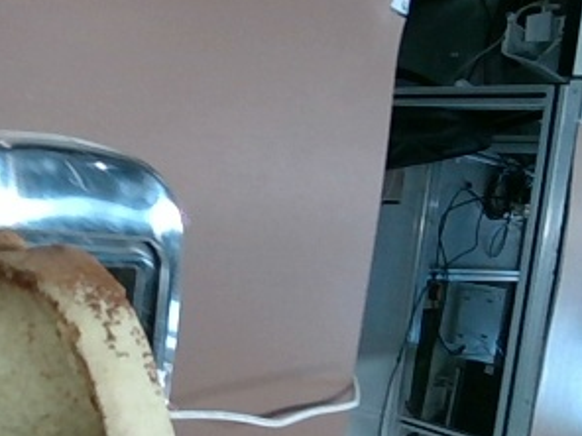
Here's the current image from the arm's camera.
From the lens, the point at 152,421 is about 0.154 metres away.
Between the point at 44,69 and the point at 565,89, the one that comes first in depth is the point at 44,69.
Of the point at 352,273 and the point at 81,20, the camera is farther from the point at 352,273.
The photo places the point at 518,67 at a depth of 1.818 metres.
The scene depth at the point at 274,167 is 0.753 metres.
